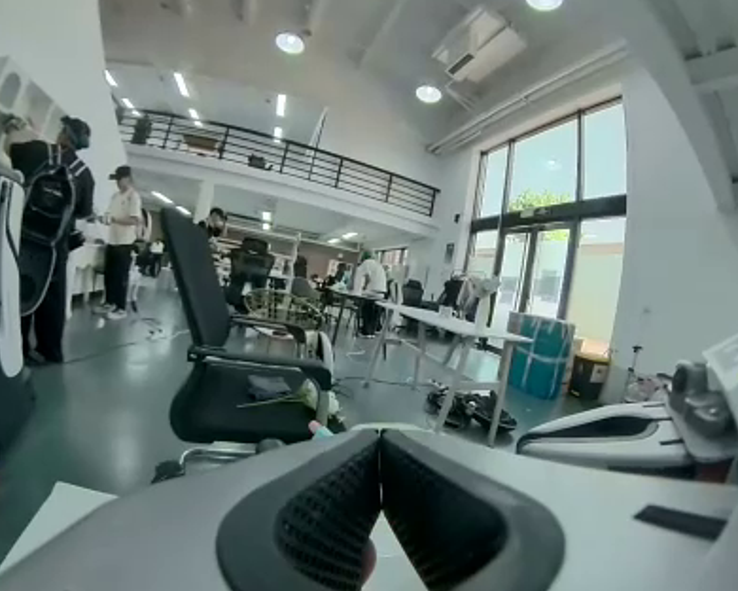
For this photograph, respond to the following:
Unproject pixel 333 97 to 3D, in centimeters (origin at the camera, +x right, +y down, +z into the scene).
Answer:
(-74.2, -415.4, 525.5)

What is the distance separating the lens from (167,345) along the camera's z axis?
92.46 inches

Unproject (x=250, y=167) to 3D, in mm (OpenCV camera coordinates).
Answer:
(-2268, -2444, 4970)

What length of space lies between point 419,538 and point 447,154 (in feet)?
23.934

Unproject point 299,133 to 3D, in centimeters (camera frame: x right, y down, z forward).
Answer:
(-157.1, -366.9, 586.2)

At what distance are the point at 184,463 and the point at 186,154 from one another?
558.7cm

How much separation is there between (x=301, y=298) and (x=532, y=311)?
12.112ft

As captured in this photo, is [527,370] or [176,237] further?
[527,370]

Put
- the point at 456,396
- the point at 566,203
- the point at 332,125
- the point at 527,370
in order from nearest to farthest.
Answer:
the point at 456,396, the point at 527,370, the point at 566,203, the point at 332,125

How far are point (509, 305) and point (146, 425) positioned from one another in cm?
516.8

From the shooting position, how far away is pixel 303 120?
5672 mm

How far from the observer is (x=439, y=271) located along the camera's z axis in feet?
20.312

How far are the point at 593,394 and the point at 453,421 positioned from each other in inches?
89.37

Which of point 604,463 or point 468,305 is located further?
point 468,305

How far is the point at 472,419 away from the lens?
1.964 meters

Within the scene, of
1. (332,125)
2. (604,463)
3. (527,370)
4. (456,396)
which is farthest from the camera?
(332,125)

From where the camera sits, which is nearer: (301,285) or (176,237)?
(176,237)

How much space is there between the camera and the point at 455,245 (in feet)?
19.185

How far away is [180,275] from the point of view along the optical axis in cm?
61.7

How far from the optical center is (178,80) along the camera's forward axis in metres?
4.516

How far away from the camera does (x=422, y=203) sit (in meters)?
6.302

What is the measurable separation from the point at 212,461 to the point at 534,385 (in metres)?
3.174

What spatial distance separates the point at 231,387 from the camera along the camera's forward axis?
35.07 inches
